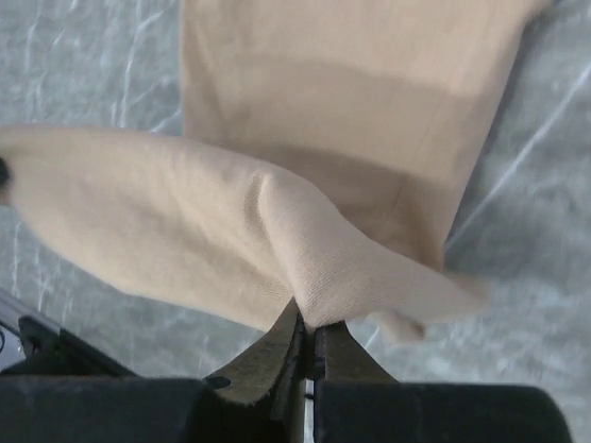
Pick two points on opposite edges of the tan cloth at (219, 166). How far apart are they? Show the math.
Actual size: about 24.5 cm
Edges: (10, 166), (472, 166)
Size in the image = 472 - 10 = 462 px
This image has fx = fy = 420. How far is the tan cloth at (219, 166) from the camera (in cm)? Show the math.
Distance = focal length * actual size / size in the image = 420 * 24.5 / 462 = 22.3 cm
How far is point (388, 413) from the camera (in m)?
0.032
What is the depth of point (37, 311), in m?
0.556
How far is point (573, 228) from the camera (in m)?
0.218
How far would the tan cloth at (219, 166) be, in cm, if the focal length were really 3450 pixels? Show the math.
Distance = focal length * actual size / size in the image = 3450 * 24.5 / 462 = 183.0 cm
